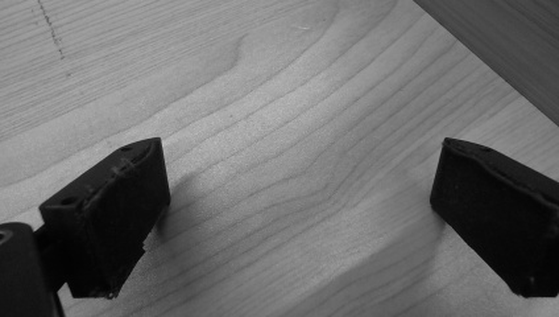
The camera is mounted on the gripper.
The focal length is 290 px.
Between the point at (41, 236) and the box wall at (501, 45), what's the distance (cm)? 15.5cm
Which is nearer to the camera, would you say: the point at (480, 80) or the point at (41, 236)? The point at (41, 236)
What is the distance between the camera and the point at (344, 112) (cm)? 10.9cm
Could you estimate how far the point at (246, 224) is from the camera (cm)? 9.3cm
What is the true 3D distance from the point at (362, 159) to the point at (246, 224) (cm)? 4.6cm
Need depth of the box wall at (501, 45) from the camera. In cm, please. 10.9cm
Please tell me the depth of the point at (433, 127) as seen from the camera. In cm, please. 10.6cm
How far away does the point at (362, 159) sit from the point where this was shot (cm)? 10.1cm
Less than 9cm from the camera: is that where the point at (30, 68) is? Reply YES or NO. NO
